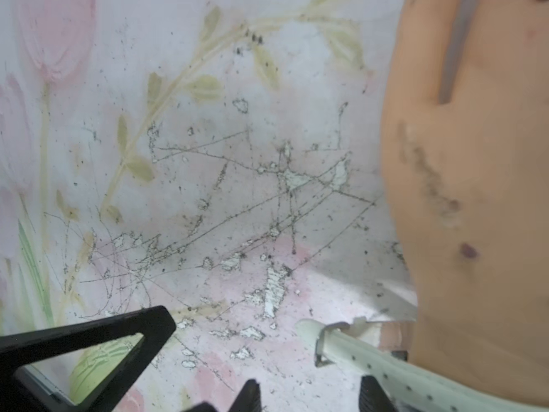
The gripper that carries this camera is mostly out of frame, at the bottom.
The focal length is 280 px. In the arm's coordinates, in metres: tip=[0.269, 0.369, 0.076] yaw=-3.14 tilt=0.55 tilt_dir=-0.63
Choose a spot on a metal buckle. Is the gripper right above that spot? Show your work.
Metal buckle: at (319, 341)
Where the gripper would land: (331, 359)
Offset right in the picture ≈ -0.006 m
Offset up in the picture ≈ 0.006 m
Picture right, in the arm's axes = (cos(yaw), sin(yaw)) = (cos(-3.14), sin(-3.14)) = (-1.000, -0.002)
Picture up, in the arm's axes = (-sin(yaw), cos(yaw)) = (0.002, -1.000)
Move = offset right * picture right + offset up * picture up = -0.006 * (-1.000, -0.002) + 0.006 * (0.002, -1.000) = (0.006, -0.006) m
Target = tip + move = (0.269, 0.369) + (0.006, -0.006) = (0.275, 0.363) m
Length of the move = sqrt(0.006^2 + (-0.006)^2) = 0.008 m
Lined up (within 0.02 m)? 0.008 < 0.02, so yes
